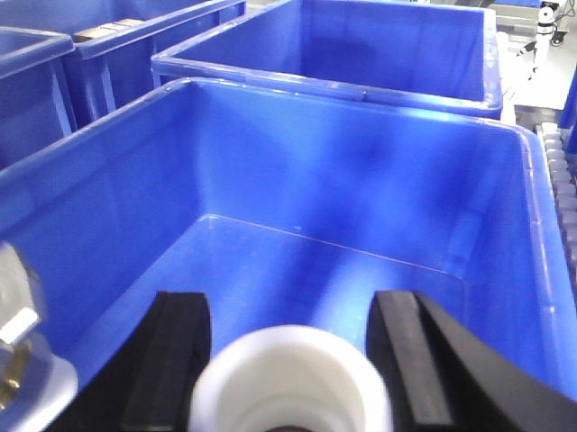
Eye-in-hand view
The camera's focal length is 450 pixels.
**Question:** What depth does the camera see the spot at (x=51, y=47) at in cm? A rough figure will do. Answer in a sentence.
**Answer:** It's 44cm away.

**Question:** When you look at this picture and think about how far things are from the camera, which would you say is nearer, the spot at (x=439, y=110) or the spot at (x=96, y=82)? Answer in a sentence.
**Answer:** The spot at (x=439, y=110) is the nearer one.

**Question:** Tell me if the spot at (x=267, y=406) is farther away than the spot at (x=6, y=219).
**Answer:** Nope

**Question:** What is the distance between the spot at (x=439, y=110) and the spot at (x=267, y=406), measured point to point in cm? A rough figure will do. Answer in a sentence.
**Answer:** I get 34cm.

